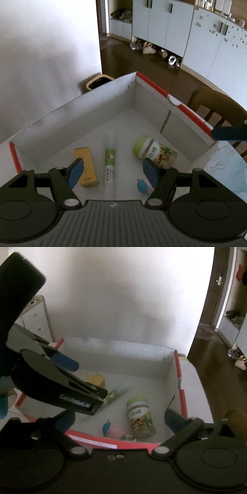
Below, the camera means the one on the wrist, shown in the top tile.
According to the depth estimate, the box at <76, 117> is 24.9 cm from the camera.
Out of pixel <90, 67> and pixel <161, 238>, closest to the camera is pixel <161, 238>.
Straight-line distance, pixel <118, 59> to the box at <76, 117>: 187.2 cm.
